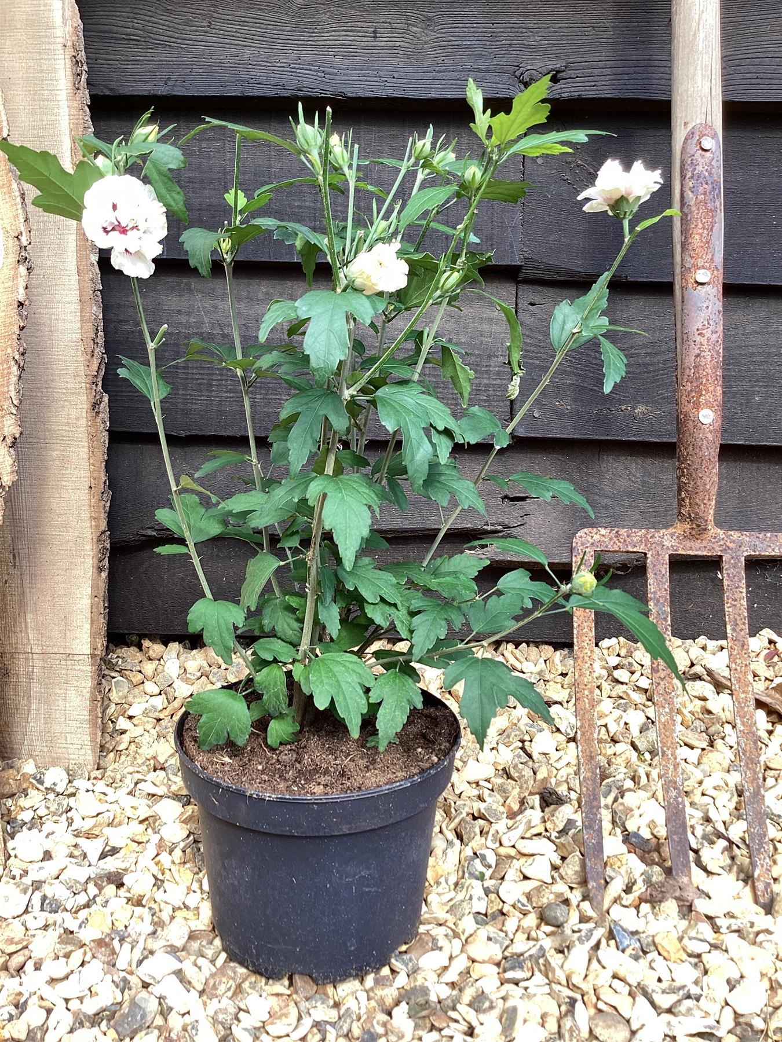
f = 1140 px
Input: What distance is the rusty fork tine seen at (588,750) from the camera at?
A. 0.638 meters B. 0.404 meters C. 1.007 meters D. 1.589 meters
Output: C. 1.007 meters
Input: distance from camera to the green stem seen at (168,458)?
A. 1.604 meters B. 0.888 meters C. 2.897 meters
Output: B. 0.888 meters
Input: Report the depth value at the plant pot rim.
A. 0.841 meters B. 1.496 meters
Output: A. 0.841 meters
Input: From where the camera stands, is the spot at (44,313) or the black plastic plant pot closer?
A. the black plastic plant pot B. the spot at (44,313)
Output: A. the black plastic plant pot
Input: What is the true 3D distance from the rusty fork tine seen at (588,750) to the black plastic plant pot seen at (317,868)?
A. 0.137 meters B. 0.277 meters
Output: B. 0.277 meters
